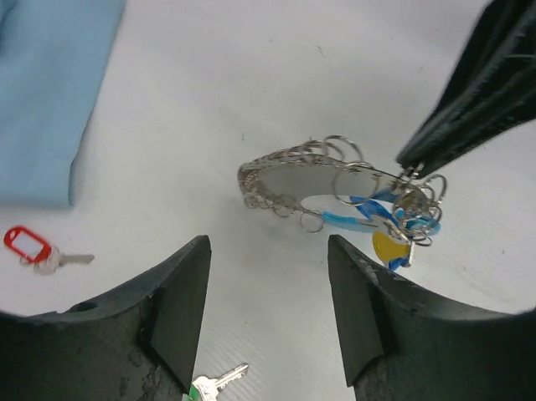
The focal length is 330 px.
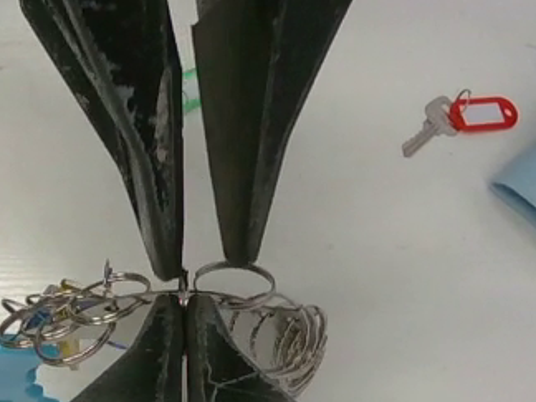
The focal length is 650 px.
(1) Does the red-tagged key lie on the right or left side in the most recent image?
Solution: Right.
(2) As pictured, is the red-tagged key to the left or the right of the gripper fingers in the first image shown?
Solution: Left.
